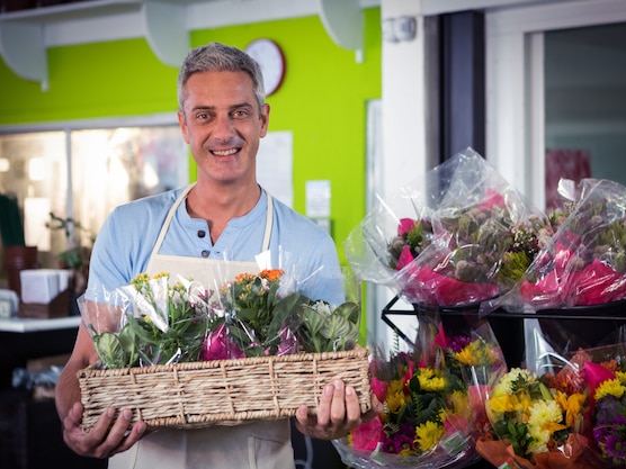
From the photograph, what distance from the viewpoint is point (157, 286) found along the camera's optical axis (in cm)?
177

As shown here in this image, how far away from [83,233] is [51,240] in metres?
0.29

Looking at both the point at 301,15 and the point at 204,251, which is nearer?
the point at 204,251

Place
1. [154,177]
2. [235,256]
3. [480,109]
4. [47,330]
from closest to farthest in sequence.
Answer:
[235,256]
[480,109]
[47,330]
[154,177]

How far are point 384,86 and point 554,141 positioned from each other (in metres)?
0.73

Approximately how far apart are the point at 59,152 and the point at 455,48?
3909mm

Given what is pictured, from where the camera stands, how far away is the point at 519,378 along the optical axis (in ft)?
6.85

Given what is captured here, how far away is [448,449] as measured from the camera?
2.08 metres

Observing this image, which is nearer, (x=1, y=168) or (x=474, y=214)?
(x=474, y=214)

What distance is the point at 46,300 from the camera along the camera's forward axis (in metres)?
4.57

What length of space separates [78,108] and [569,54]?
12.7 ft

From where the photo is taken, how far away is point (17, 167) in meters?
7.10

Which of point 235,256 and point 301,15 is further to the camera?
point 301,15

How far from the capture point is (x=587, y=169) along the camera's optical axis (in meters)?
3.88

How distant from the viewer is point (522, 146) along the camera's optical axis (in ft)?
12.4

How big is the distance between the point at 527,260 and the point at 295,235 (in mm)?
581

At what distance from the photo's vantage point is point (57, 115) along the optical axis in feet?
22.0

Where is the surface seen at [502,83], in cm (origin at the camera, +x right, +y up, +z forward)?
(75, 60, 377)

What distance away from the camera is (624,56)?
3689 millimetres

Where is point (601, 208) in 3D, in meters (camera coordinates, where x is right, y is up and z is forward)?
(0.69, 0.06, 2.27)

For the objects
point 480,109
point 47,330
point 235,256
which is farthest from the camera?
point 47,330

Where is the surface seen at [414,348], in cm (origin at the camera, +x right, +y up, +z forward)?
(25, -28, 231)

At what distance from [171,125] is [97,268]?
4.28 meters
